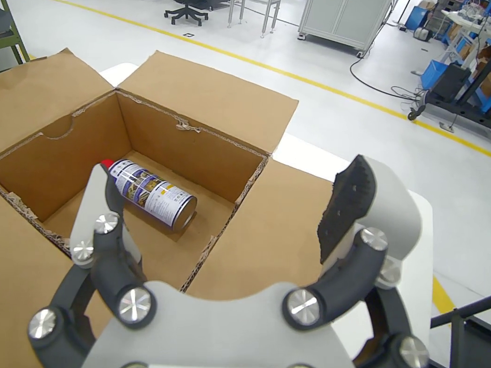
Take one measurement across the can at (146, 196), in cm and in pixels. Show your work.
True size ≈ 5.8 cm
Edges: (140, 208), (159, 177)
Size in pixels = √((159 − 140)² + (208 − 177)²) = 36 px
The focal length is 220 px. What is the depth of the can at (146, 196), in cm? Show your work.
Distance from the camera = focal length × true size / size in pixels = 220 × 5.8 / 36 = 35.4 cm
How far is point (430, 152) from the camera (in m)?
1.648
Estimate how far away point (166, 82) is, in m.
0.402
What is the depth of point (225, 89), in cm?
38.7
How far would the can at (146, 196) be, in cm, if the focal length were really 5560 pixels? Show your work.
Distance from the camera = focal length × true size / size in pixels = 5560 × 5.8 / 36 = 895.8 cm
